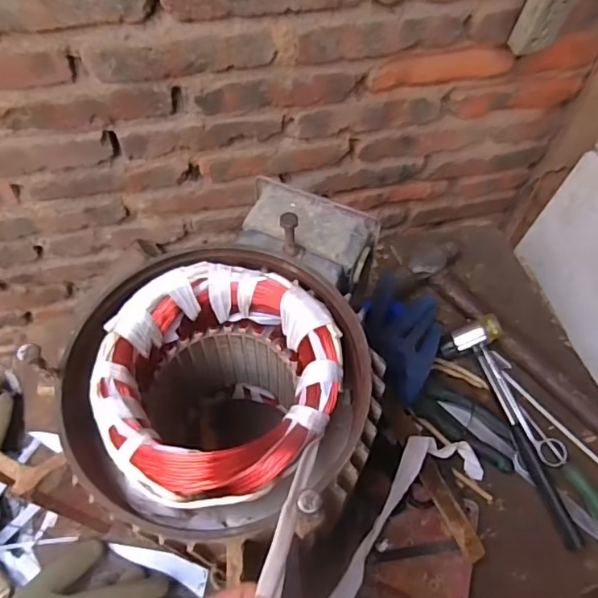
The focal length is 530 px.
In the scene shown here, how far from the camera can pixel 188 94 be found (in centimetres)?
69.5

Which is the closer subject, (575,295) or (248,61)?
(248,61)

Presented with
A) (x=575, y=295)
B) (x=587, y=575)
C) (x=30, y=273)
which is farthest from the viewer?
(x=30, y=273)

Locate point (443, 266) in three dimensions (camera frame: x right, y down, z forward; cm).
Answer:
(19.2, -4.4, 70.5)

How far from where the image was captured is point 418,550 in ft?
1.882

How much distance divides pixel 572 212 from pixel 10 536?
2.671ft

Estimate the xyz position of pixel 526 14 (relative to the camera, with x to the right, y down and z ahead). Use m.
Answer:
(0.275, -0.343, 0.643)

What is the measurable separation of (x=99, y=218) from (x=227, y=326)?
48.7 centimetres

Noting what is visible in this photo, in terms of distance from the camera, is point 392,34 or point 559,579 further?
point 392,34

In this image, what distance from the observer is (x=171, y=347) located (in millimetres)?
450

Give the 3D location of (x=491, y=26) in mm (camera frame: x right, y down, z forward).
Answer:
(256, -364, 709)

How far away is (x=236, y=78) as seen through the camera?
685 millimetres

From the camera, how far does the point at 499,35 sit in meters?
0.723

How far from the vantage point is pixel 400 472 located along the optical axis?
0.559m

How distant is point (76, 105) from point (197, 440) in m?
0.440

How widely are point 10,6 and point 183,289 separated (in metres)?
0.382

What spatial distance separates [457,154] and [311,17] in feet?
1.285

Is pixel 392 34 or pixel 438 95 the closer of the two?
pixel 392 34

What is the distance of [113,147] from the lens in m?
0.742

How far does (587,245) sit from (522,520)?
1.264 feet

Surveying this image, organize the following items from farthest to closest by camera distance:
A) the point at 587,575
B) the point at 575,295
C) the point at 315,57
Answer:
the point at 575,295 → the point at 315,57 → the point at 587,575

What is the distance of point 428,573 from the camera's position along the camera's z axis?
54.7cm

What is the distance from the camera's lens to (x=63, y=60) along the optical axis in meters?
0.616
